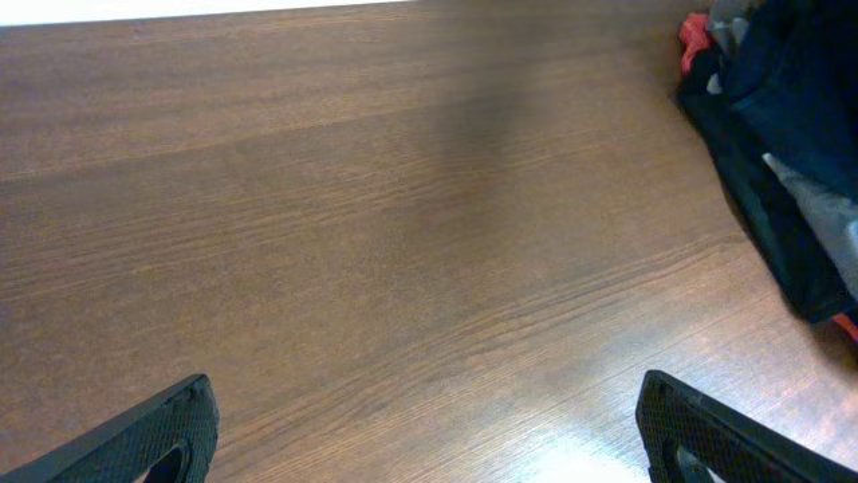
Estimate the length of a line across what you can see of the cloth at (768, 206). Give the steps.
Physical span ~ 38.2 cm
Edge pixels: (691, 67), (829, 316)
Span in pixels = sqrt((829 - 691)**2 + (316 - 67)**2) = 285 px
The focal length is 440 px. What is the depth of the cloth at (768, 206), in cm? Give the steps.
Distance = focal length * physical span / span in pixels = 440 * 38.2 / 285 = 59.0 cm
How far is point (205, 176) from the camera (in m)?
0.387
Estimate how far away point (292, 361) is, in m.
0.360
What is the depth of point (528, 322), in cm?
43.8
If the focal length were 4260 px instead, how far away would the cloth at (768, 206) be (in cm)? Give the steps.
Distance = focal length * physical span / span in pixels = 4260 * 38.2 / 285 = 571.0 cm
